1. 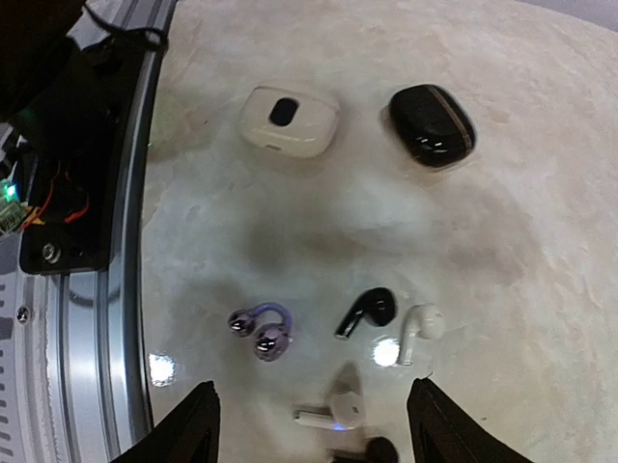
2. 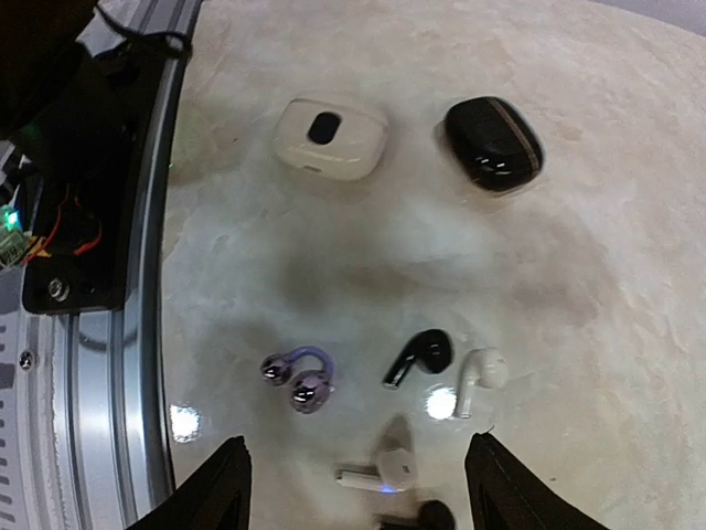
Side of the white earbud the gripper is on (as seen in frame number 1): left
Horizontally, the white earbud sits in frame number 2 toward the right.
